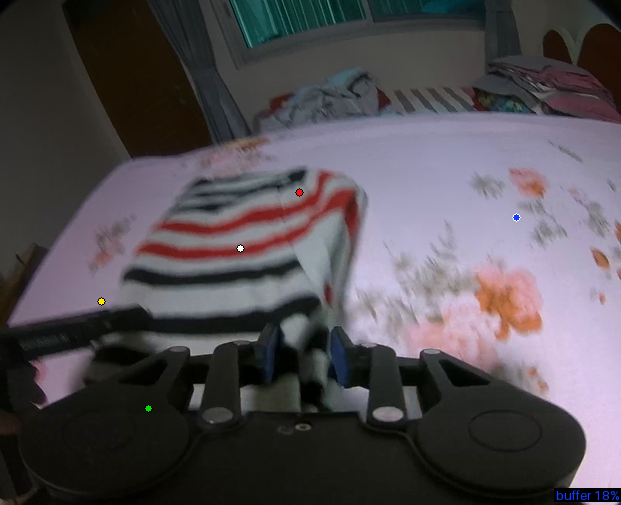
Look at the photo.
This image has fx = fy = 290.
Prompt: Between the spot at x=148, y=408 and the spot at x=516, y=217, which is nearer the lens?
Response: the spot at x=148, y=408

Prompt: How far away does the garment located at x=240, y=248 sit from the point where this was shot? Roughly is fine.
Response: approximately 242 millimetres

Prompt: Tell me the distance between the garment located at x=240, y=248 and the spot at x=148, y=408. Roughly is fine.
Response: approximately 196 millimetres

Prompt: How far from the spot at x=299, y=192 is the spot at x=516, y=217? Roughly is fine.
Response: approximately 225 millimetres

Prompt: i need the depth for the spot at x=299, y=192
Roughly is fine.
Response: approximately 279 millimetres

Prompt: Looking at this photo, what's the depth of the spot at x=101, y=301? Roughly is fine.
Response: approximately 306 millimetres

